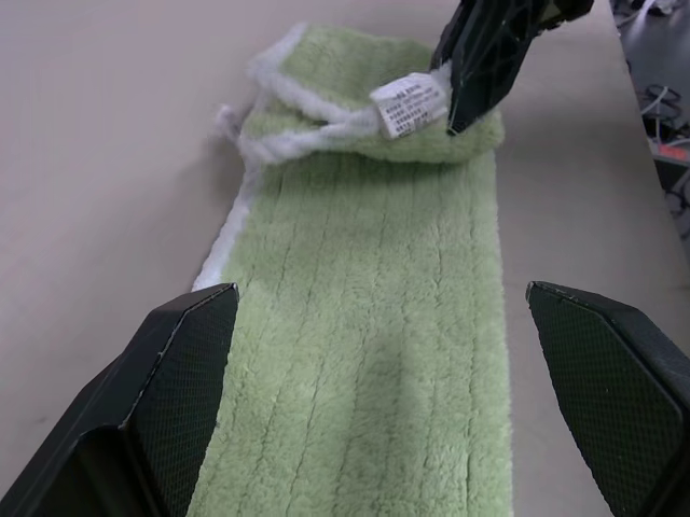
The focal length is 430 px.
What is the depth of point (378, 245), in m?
0.168
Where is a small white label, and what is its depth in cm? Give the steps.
Position in the image: (410, 105)
Endpoints: (380, 116), (444, 88)
Size in the image = √((444 − 380)² + (116 − 88)²) = 70 px
Actual size ≈ 2.8 cm
Depth = focal length × actual size ÷ size in the image = 430 × 2.8 ÷ 70 = 17.2 cm
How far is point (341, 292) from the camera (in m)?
0.153
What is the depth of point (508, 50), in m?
0.158
